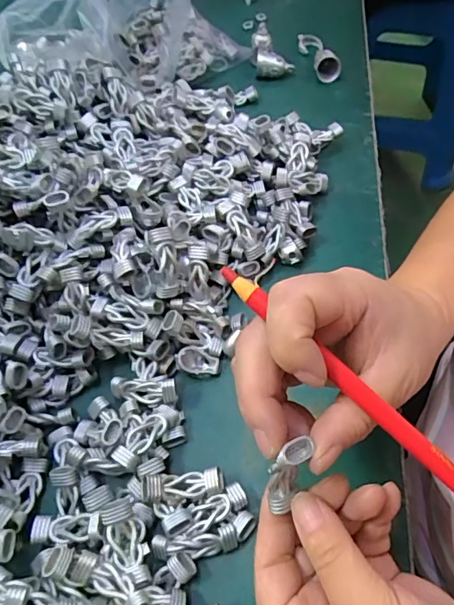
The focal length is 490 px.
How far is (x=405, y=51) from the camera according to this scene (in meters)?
1.355

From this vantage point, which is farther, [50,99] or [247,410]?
[50,99]

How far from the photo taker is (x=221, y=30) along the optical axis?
0.536 meters

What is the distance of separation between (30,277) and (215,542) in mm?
209

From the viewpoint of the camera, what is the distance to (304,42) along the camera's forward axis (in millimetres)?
518

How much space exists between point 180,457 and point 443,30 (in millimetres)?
1049

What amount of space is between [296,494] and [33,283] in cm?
22.8

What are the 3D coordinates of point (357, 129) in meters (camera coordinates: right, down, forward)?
(0.126, -0.161, 0.455)

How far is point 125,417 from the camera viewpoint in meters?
0.315

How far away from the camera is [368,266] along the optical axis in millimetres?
372

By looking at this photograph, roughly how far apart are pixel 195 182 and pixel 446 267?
19.9cm

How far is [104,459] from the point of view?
0.295 metres

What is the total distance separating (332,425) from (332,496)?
42mm

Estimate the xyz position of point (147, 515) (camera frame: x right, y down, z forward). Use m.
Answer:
(-0.042, 0.122, 0.285)

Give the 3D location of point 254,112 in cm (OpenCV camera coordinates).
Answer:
(3.1, -18.1, 48.7)

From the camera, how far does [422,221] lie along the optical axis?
4.513 feet

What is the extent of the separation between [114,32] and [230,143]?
20.2cm

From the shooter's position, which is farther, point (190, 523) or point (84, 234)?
point (84, 234)

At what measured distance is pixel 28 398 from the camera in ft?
1.099

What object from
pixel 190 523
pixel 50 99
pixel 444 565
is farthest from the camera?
pixel 50 99

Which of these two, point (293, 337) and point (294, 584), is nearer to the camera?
point (293, 337)

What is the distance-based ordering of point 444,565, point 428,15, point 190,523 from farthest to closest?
1. point 428,15
2. point 444,565
3. point 190,523

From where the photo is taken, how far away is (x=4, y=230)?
34.5 centimetres
